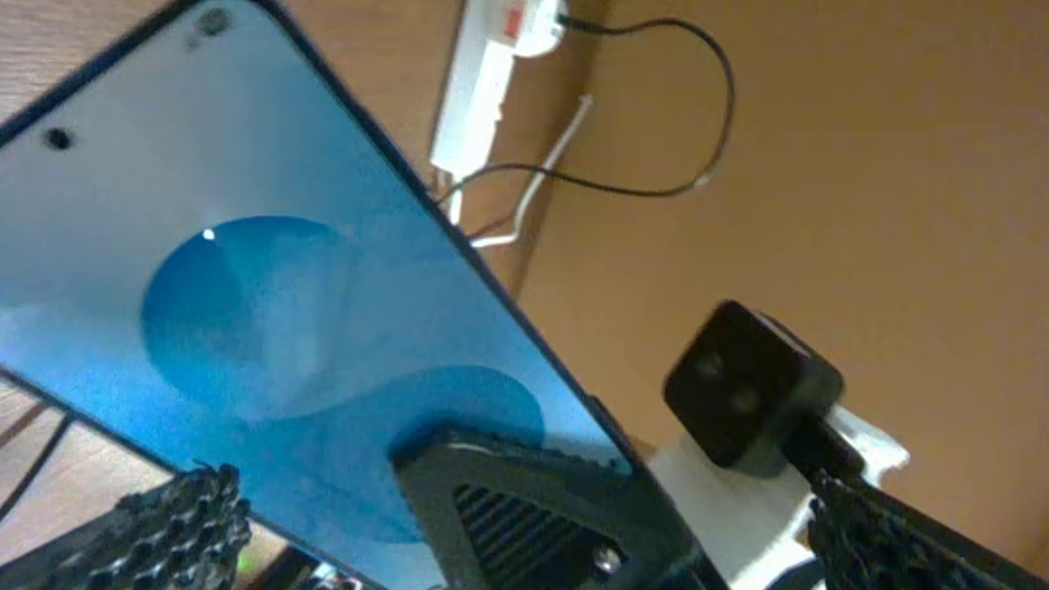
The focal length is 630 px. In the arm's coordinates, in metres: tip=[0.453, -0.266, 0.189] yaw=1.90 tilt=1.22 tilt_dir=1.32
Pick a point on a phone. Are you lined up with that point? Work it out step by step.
Phone: at (203, 268)
Going straight down, the gripper lands at: (165, 337)
Error right in the image ≈ 0.012 m
Error up in the image ≈ 0.008 m
Image right, in the arm's axes = (cos(yaw), sin(yaw)) = (cos(1.90), sin(1.90)) = (-0.323, 0.946)
Image up, in the arm's axes = (-sin(yaw), cos(yaw)) = (-0.946, -0.323)
Move = error right * image right + error up * image up = 0.012 * (-0.323, 0.946) + 0.008 * (-0.946, -0.323) = (-0.011, 0.009) m
Goal = tip + move = (0.453, -0.266) + (-0.011, 0.009) = (0.442, -0.257) m
Length of the move = sqrt((-0.011)^2 + 0.009^2) = 0.014 m
Lined up (within 0.02 m)? 0.014 < 0.02, so yes
